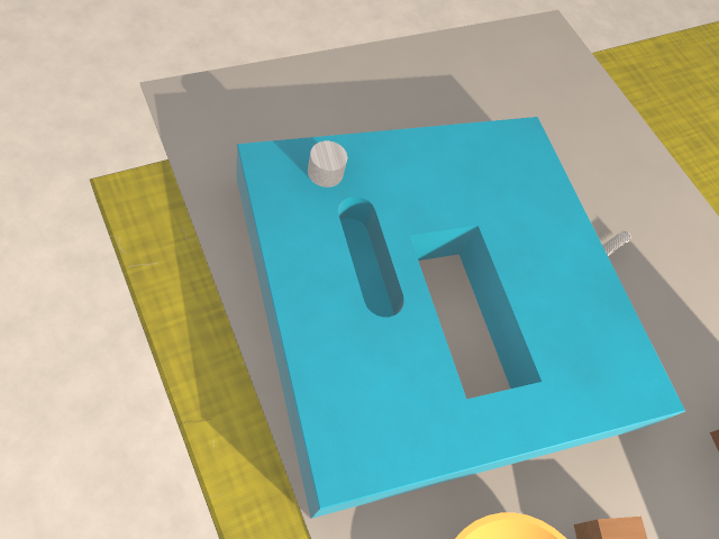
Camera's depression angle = 60 degrees
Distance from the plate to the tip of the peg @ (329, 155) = 16mm
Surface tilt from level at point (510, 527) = 63 degrees
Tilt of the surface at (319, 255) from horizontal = 0 degrees
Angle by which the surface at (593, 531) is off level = 90 degrees
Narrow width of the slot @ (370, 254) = 22mm
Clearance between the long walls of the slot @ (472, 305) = 43mm
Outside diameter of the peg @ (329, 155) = 21mm
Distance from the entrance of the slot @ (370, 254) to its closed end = 22mm
